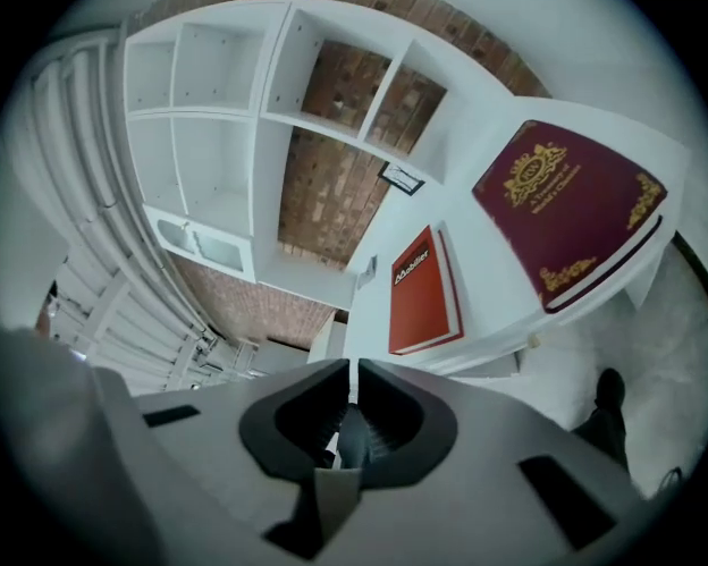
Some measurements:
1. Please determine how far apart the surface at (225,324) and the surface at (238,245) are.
2.769 m.
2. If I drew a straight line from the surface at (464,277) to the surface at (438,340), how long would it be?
0.119 m.
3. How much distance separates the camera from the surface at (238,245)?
0.597 m.
